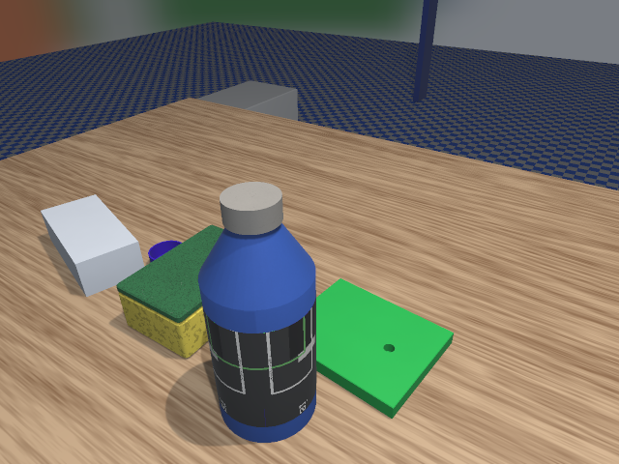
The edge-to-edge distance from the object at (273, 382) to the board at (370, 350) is 0.7 cm.
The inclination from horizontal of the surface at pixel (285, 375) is 90 degrees.
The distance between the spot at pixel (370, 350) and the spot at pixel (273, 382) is 9.7 cm.
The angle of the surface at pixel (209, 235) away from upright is 90 degrees.
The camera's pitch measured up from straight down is 58 degrees.
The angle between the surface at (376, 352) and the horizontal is 0 degrees.
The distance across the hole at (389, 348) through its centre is 0.8 cm.
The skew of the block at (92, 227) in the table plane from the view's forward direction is 38 degrees.
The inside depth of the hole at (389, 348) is 0.7 cm.
